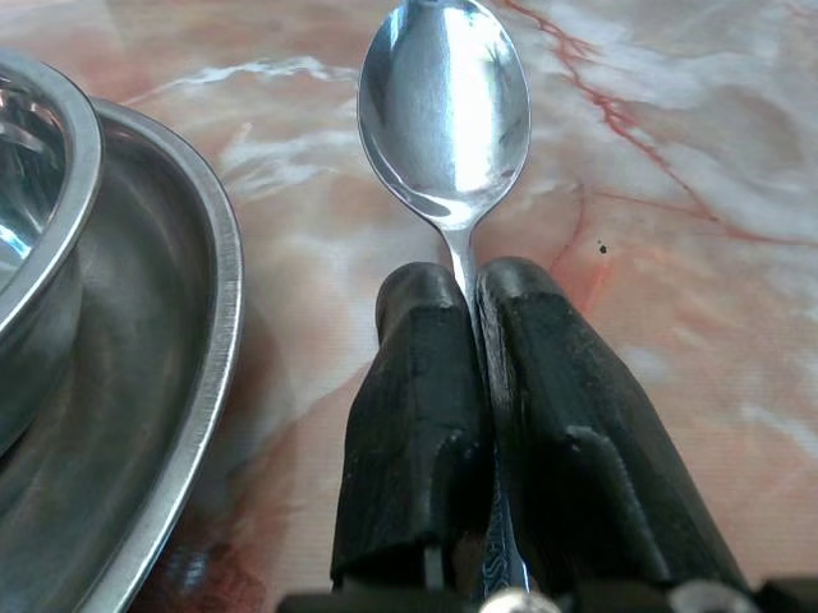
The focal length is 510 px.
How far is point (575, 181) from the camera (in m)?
0.186
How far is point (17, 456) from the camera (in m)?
0.110
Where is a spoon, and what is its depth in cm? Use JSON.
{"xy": [444, 109], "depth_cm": 11.9}
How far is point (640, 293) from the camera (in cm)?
15.3
